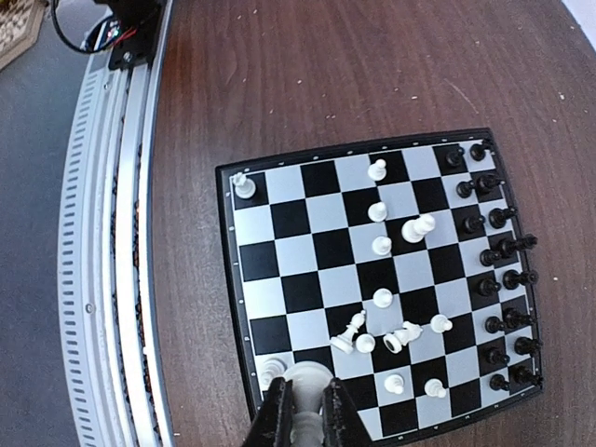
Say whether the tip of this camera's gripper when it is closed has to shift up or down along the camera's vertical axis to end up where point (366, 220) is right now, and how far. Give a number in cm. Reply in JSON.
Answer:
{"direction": "up", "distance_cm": 5.5}

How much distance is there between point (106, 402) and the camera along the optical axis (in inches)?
9.83

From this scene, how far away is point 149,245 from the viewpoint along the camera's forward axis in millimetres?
288

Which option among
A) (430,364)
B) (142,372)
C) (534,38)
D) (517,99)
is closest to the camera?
(430,364)

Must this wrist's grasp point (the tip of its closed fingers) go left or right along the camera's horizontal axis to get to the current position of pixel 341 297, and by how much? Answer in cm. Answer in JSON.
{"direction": "right", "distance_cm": 3.0}

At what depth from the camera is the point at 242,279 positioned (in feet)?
0.854

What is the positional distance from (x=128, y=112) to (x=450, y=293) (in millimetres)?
395

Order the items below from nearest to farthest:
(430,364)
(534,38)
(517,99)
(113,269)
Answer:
(430,364) < (113,269) < (517,99) < (534,38)

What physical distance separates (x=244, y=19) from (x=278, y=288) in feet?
1.102

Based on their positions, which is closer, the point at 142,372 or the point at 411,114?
the point at 142,372

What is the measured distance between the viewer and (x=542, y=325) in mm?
251

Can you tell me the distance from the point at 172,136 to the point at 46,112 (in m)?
0.244

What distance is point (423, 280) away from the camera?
0.253m

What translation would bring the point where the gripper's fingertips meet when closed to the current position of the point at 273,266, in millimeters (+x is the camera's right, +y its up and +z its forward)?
(-26, 16, 169)

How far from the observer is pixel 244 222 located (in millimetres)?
271

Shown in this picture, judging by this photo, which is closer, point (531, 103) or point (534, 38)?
point (531, 103)

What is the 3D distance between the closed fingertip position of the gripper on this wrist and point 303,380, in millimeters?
4

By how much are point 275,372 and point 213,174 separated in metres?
0.191

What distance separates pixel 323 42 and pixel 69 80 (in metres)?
0.369

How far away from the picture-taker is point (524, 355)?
0.754 feet

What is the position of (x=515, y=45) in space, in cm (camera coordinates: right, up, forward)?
(30.1, 24.9, 32.9)

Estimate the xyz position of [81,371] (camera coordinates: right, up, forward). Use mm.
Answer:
(-239, -162, 257)

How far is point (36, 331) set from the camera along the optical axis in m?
0.266

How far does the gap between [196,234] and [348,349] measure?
0.172 metres

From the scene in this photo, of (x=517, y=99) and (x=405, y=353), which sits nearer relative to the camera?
(x=405, y=353)

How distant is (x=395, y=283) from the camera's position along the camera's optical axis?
253 mm

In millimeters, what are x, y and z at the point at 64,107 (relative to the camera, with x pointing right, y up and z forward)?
(-331, 158, 334)
